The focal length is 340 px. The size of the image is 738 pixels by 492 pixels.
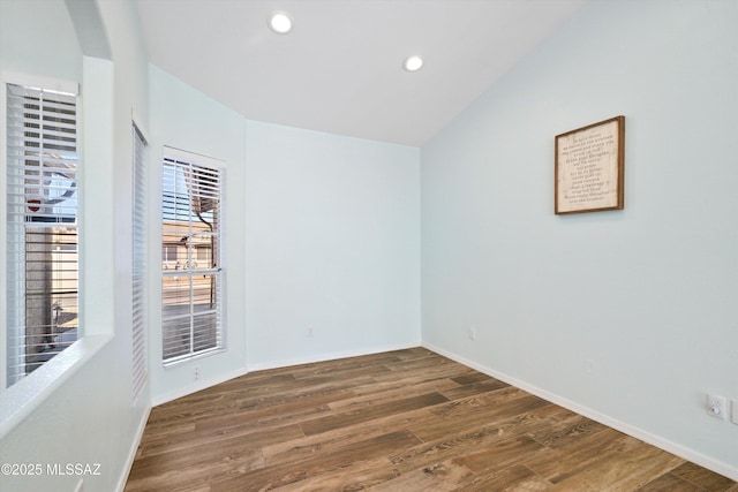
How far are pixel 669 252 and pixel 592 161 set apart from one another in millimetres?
792

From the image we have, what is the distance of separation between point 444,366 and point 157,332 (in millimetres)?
2667

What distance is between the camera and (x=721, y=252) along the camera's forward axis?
6.21 feet

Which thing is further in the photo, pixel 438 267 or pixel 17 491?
pixel 438 267

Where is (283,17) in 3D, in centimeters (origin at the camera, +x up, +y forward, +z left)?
(156, 235, 59)

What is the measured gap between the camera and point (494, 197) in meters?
3.33

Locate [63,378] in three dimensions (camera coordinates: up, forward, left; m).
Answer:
(-0.43, 1.12, 0.99)

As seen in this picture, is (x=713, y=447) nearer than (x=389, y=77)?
Yes

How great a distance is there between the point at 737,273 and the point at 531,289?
1.29 metres

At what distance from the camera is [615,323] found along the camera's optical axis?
238 centimetres

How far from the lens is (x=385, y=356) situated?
12.9 feet

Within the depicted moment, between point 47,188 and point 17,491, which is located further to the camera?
point 47,188

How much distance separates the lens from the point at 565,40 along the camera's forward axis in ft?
8.84

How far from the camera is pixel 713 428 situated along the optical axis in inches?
75.6

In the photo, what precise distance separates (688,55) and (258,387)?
384 cm

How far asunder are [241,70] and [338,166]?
1405 mm

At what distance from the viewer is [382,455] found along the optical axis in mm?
2059

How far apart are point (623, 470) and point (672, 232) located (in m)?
1.42

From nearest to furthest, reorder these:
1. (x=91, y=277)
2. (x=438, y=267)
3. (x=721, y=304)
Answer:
(x=91, y=277) → (x=721, y=304) → (x=438, y=267)

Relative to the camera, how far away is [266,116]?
3.39 m

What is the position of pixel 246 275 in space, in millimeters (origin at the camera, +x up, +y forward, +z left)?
(-294, 3369, 1202)

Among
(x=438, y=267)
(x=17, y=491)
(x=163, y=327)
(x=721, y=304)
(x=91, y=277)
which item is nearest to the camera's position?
(x=17, y=491)

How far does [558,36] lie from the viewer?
2.74m
